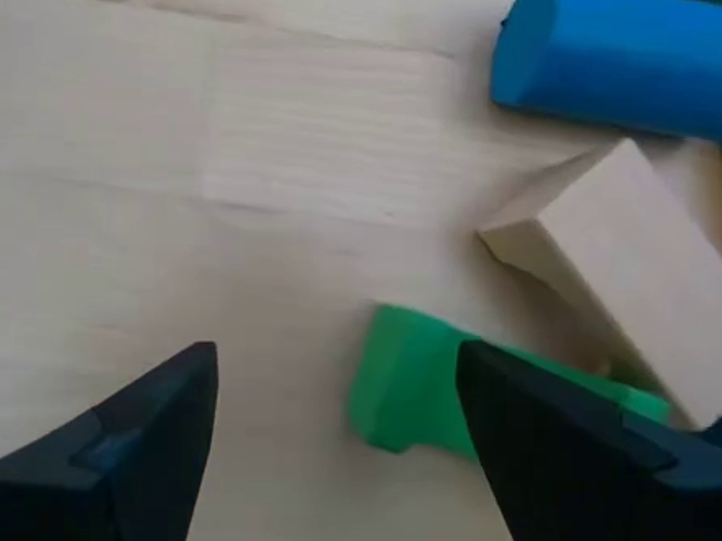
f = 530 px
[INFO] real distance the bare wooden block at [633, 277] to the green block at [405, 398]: 55mm
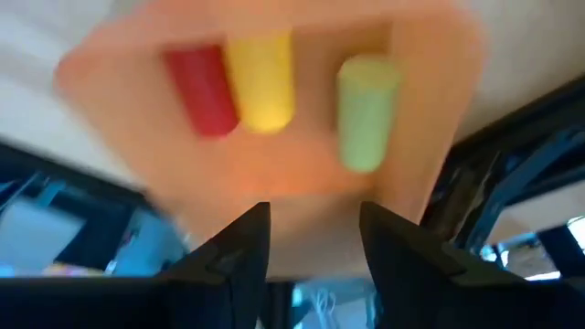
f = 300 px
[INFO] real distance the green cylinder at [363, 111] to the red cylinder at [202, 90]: 73mm
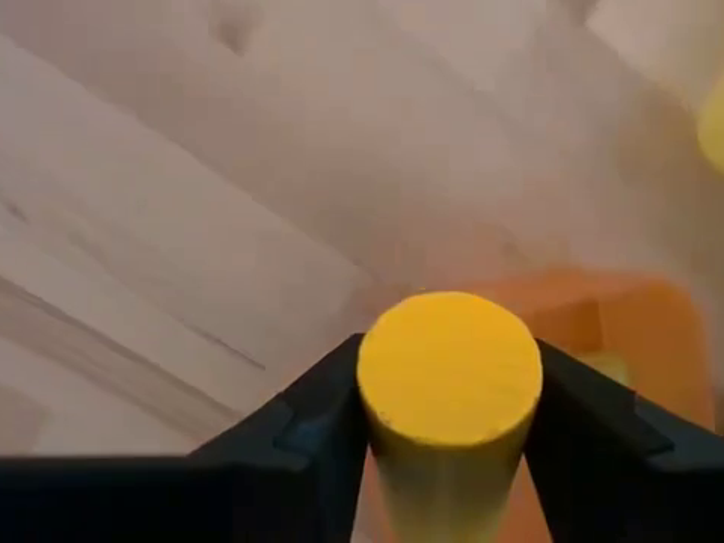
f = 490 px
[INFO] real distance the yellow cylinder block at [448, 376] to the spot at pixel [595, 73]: 187mm
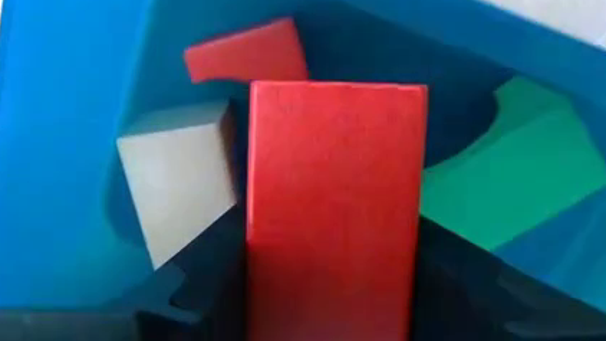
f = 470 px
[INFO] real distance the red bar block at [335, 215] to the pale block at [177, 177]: 61mm
